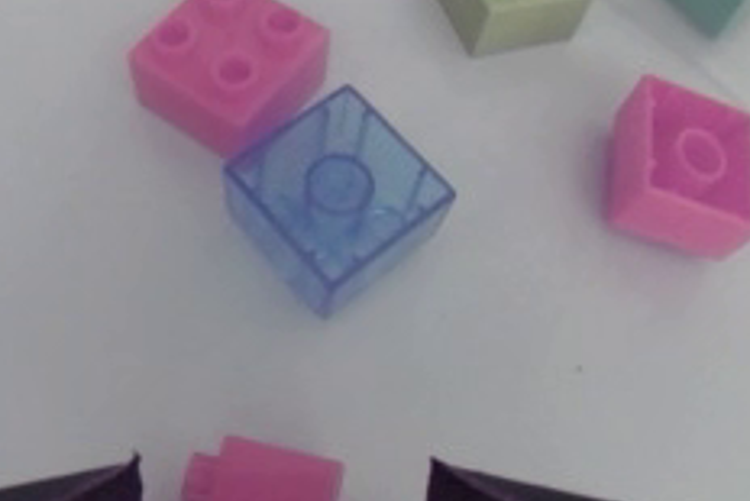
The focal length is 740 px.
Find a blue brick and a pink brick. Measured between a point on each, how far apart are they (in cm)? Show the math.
Blue brick: pixel (334, 195), depth ≈ 13.6 cm
Pink brick: pixel (227, 66), depth ≈ 14.5 cm
Offset across the image ≈ 3.5 cm
Depth offset = 14.5 − 13.6 = 0.9 cm
Total distance = √(offset across the image² + depth offset²) = √(3.5² + 0.9²) = 3.6 cm
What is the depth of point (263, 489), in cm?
10.8
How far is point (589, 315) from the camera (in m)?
0.152
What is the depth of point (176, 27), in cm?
14.7
